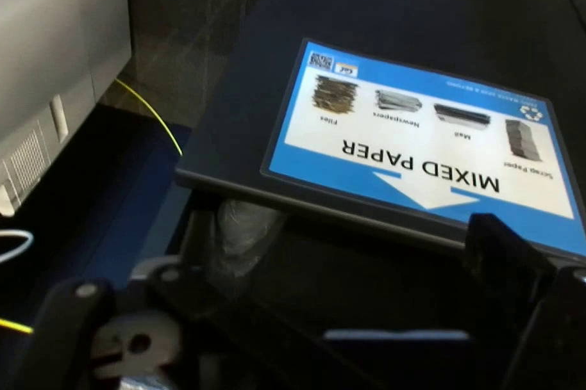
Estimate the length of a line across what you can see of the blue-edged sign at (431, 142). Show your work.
Actual span ≈ 28.7 cm
Edges: (288, 104), (572, 180)
Span in the image = √((572 - 288)² + (180 - 104)²) = 294 px
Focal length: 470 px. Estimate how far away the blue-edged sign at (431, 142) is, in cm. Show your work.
Distance = focal length · actual span / span in the image = 470 · 28.7 / 294 = 45.9 cm
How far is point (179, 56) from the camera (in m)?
1.17
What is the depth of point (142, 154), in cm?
109.4
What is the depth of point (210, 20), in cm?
107.5
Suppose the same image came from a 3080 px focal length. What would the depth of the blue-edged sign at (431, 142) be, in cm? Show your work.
Distance = focal length · actual span / span in the image = 3080 · 28.7 / 294 = 300.7 cm
